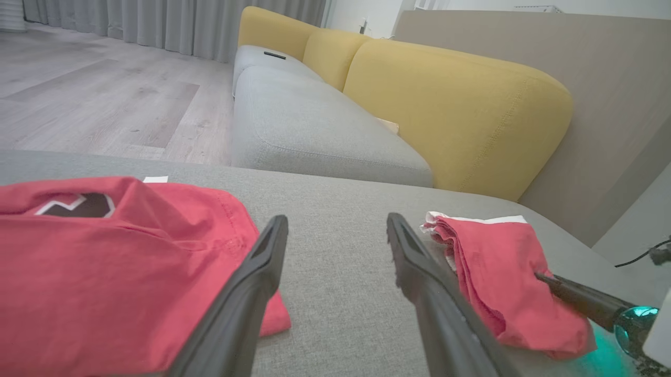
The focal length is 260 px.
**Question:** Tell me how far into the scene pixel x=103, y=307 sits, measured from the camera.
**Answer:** 0.12m

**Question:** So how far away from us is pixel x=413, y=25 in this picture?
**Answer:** 1.51m

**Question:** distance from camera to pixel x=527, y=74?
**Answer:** 0.65m

